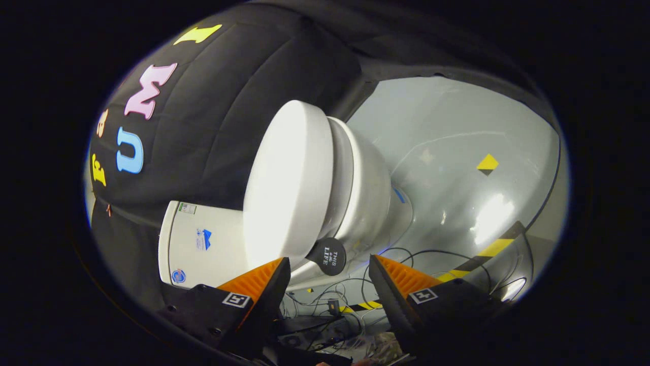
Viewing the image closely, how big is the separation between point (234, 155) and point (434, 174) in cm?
90.0

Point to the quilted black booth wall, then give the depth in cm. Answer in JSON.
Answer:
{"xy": [228, 101], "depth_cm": 55.2}

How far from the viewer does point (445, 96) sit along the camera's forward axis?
432mm

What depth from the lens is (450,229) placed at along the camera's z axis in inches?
15.07

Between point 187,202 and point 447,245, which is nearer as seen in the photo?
point 447,245

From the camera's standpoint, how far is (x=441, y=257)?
1.229 ft

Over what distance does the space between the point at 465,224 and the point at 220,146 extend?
1.063m

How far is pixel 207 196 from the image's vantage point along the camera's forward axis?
2.751 feet

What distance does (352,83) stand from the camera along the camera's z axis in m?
0.742

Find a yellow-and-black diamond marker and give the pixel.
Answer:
(487, 164)

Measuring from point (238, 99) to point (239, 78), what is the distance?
125 mm

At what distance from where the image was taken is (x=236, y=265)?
37.1 cm

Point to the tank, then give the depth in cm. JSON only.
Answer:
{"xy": [203, 244], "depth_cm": 36.2}

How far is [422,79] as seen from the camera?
0.506m

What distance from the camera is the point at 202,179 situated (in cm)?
75.0

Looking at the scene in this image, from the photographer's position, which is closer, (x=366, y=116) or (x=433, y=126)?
(x=433, y=126)

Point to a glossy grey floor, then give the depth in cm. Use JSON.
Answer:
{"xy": [457, 168], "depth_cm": 39.7}

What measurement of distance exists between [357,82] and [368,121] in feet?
1.031

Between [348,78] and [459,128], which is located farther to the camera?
[348,78]

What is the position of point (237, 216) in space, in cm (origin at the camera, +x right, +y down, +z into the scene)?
(-31.6, 10.6, 51.2)

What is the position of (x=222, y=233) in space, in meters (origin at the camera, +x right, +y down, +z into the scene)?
(-0.333, 0.156, 0.430)

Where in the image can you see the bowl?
(368,203)
